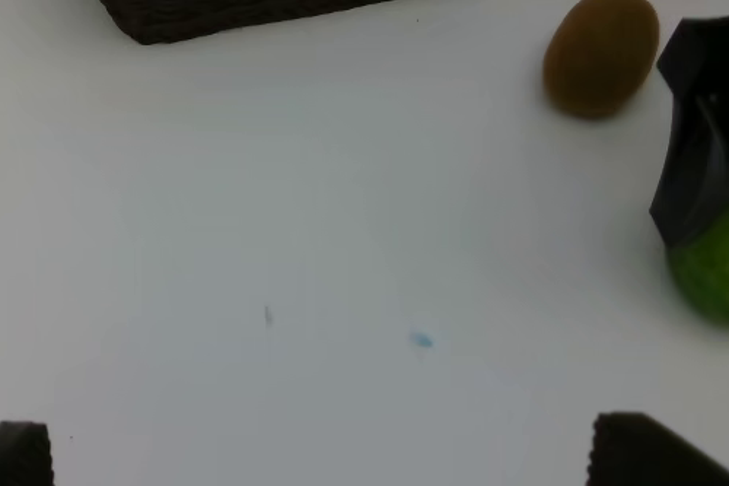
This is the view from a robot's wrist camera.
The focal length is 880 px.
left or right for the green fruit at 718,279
Looks like right.
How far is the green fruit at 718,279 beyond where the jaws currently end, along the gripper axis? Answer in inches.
Roughly 9.4 in ahead of the tips.
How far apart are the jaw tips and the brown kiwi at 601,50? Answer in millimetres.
approx 395 mm
